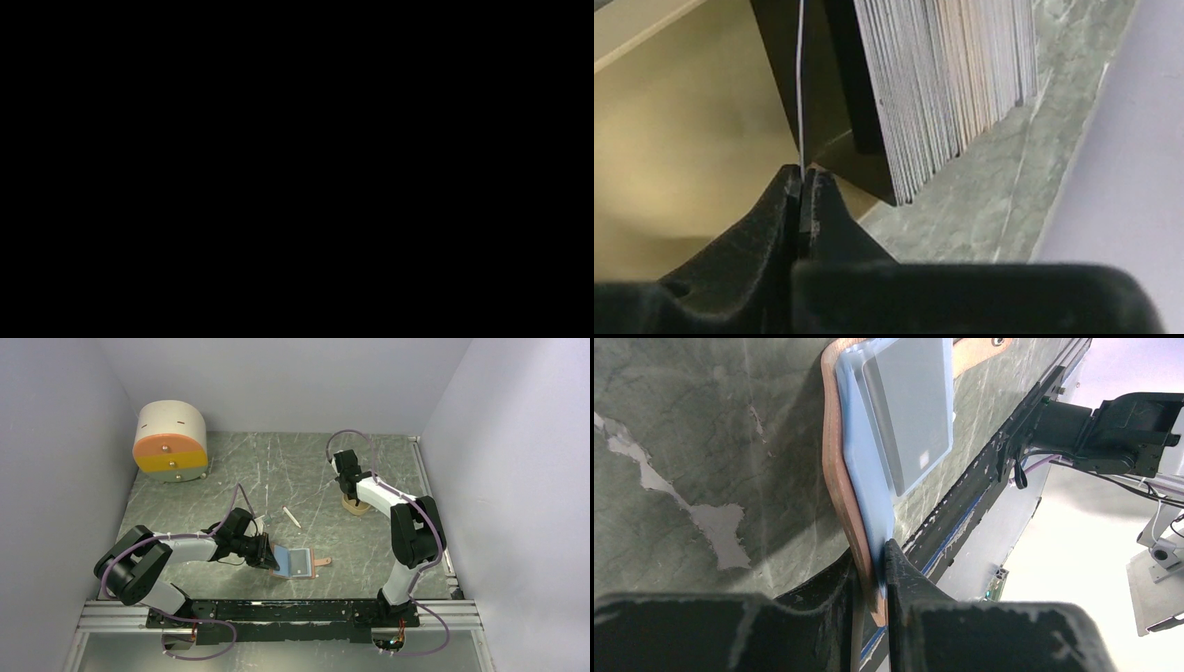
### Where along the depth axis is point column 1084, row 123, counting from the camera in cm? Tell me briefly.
Roughly 38.4cm.

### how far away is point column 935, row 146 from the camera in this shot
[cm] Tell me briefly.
Approximately 19.5cm.

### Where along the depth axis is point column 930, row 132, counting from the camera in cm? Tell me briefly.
19.1cm, roughly.

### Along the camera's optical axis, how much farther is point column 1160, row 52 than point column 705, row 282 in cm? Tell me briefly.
Roughly 33.1cm.

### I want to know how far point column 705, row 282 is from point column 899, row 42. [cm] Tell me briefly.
Best guess: 10.7cm.

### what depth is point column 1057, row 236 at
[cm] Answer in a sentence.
I'd say 44.2cm.

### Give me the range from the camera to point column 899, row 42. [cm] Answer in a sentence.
Point column 899, row 42 sits about 16.7cm away.

